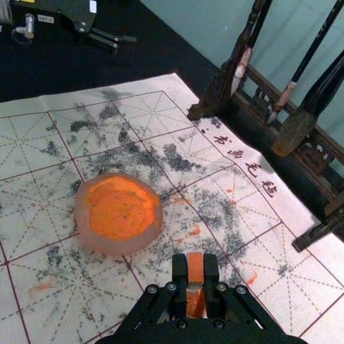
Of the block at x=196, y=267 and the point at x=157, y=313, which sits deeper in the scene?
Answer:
the block at x=196, y=267
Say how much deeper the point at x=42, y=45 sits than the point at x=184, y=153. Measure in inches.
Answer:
4 inches
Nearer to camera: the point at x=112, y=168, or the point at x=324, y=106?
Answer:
the point at x=324, y=106
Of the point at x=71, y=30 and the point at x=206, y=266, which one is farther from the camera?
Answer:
the point at x=71, y=30
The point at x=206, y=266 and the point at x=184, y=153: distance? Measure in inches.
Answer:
10 inches
